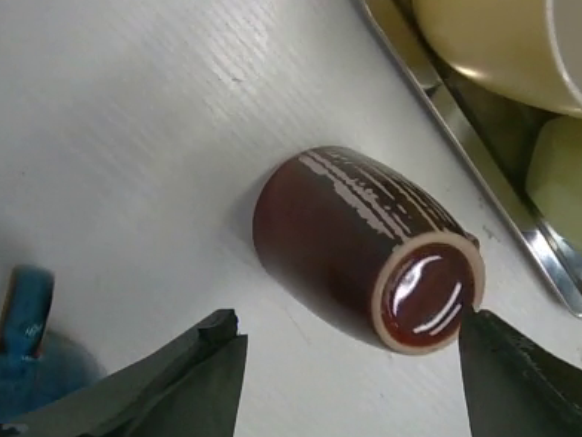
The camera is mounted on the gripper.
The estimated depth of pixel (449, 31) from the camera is 0.210 m.
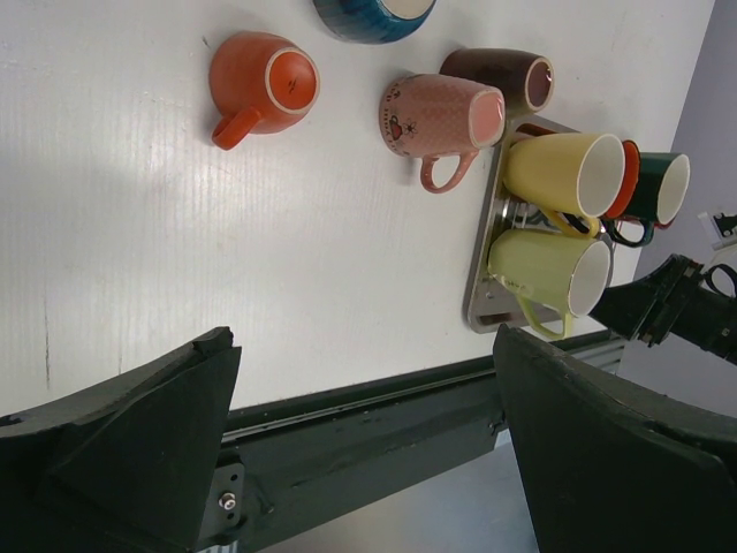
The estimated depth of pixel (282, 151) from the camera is 0.337 m.
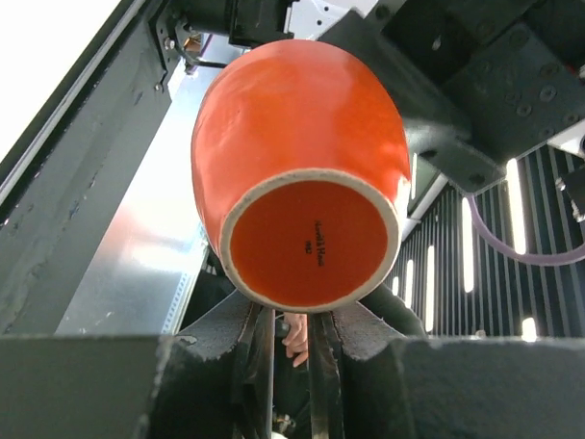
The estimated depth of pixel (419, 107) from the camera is 0.143 m.
